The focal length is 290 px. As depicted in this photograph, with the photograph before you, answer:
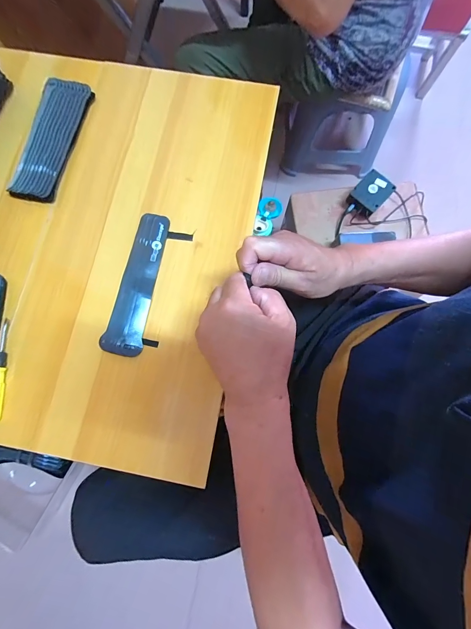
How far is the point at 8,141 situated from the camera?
53.7 cm

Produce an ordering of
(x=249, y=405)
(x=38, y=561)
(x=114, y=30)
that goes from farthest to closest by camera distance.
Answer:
1. (x=38, y=561)
2. (x=114, y=30)
3. (x=249, y=405)

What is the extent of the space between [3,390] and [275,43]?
2.485 ft

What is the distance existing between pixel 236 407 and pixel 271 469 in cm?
5.5

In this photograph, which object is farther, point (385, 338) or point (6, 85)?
point (6, 85)

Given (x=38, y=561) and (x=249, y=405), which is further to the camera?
(x=38, y=561)

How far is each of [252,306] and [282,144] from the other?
852mm

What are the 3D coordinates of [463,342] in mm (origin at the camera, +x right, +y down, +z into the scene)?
(177, 22, 229)

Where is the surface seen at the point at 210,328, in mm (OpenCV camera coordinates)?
(-22, 12, 255)

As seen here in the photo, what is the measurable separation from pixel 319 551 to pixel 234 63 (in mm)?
784

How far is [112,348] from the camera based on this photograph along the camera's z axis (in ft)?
1.235

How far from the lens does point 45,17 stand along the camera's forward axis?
636 mm

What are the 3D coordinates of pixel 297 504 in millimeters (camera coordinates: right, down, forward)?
(51, 158, 245)

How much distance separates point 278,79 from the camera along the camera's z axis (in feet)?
2.024

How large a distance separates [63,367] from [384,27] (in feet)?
2.549

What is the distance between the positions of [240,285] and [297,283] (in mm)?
68

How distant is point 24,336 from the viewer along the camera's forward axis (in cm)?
38.2

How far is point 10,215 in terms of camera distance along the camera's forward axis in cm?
52.7

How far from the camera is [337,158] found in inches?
36.60

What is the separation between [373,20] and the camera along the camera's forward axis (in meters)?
0.516

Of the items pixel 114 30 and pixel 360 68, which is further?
pixel 114 30

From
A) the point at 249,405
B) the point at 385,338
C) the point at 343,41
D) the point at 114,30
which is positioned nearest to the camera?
the point at 249,405

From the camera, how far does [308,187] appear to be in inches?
39.61
